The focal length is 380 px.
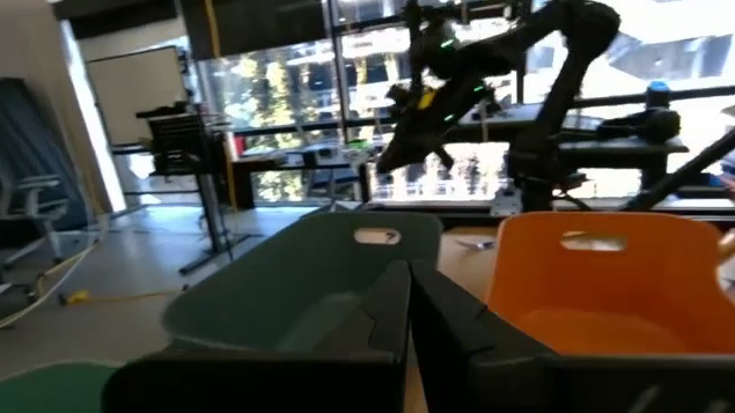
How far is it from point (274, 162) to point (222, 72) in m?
1.820

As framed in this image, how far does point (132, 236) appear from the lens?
350.8cm

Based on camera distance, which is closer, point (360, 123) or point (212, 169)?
point (212, 169)

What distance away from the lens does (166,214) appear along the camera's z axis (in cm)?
394.3

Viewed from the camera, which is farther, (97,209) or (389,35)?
(97,209)

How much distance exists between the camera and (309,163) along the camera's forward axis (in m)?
2.279

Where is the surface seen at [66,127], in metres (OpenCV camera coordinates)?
(-2.897, -0.758, 3.604)

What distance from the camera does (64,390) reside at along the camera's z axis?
0.770ft

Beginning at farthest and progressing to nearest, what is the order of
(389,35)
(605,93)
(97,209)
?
(97,209), (389,35), (605,93)

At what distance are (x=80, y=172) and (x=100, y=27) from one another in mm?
1427

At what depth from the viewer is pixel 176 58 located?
2.518 metres

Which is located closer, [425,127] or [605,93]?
[425,127]

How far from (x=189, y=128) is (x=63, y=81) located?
2345 mm

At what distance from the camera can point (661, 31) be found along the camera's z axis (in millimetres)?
2637

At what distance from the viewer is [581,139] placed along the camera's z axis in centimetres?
110.1

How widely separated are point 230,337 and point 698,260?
17.26 inches

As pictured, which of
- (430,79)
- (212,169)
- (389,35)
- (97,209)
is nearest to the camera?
(430,79)

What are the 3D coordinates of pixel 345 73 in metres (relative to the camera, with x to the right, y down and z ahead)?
(-0.198, -1.203, 3.392)

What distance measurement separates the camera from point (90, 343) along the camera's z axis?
1965 mm

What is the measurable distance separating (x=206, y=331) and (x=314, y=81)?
340.1cm

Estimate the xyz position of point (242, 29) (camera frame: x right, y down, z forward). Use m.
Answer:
(-1.127, -1.597, 3.380)

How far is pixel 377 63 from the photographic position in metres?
3.304

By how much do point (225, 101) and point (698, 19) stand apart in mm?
3875
